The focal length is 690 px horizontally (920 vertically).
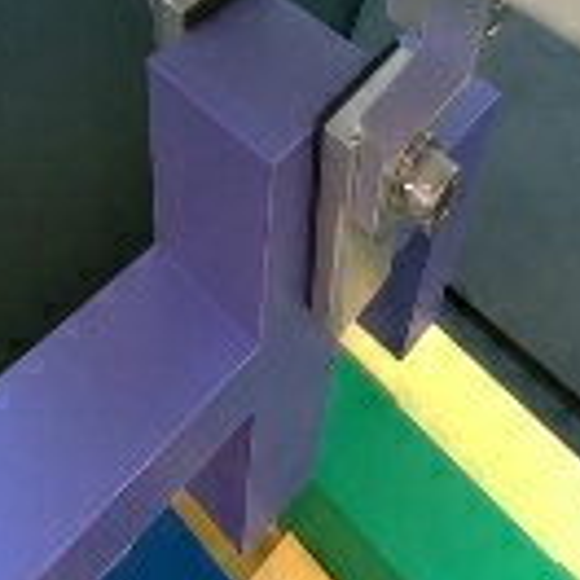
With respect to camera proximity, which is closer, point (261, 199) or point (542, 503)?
point (261, 199)

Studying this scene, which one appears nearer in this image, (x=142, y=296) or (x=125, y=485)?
(x=125, y=485)

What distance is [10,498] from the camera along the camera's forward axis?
104 millimetres

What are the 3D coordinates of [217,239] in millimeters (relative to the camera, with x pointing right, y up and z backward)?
(-13, 7, -122)

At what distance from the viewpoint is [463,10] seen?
10.6cm

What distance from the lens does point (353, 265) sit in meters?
0.129

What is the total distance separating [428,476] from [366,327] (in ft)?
0.133

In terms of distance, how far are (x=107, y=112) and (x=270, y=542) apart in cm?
16.3

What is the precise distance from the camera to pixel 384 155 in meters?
0.107

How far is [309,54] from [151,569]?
11.6cm

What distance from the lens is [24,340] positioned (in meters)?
0.305

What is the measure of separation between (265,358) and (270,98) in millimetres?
37

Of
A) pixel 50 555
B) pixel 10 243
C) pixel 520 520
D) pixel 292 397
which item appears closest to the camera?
pixel 50 555

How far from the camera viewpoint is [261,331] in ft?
0.412

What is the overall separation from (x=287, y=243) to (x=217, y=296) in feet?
0.060

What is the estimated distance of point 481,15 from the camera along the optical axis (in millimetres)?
104

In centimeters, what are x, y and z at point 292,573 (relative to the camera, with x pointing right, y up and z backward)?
(0.1, -7.0, -22.0)

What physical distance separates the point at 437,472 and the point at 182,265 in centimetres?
11.7

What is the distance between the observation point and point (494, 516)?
210mm

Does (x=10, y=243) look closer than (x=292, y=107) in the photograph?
No

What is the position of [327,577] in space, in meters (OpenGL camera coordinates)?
(0.012, -0.071, -0.221)

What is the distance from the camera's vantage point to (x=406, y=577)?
0.196 m

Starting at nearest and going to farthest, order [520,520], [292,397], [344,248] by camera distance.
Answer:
[344,248] → [292,397] → [520,520]
